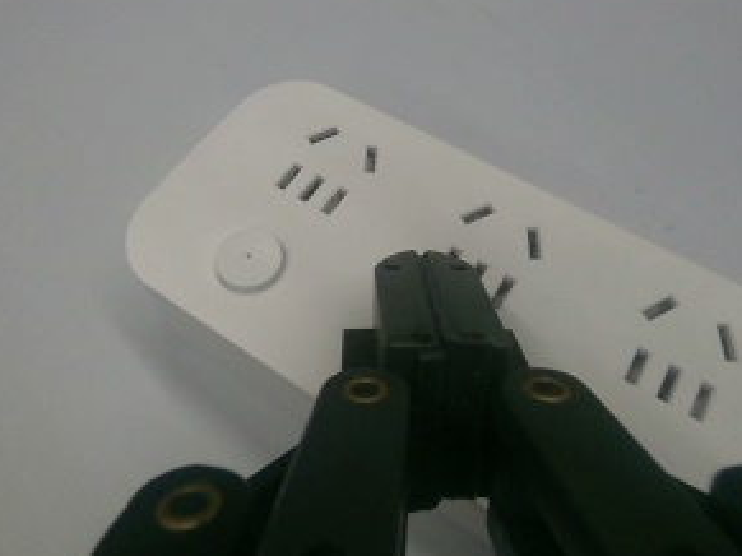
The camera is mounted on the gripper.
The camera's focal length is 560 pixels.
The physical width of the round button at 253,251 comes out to 1.5 cm.
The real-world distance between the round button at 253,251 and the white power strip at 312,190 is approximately 2.1 cm.
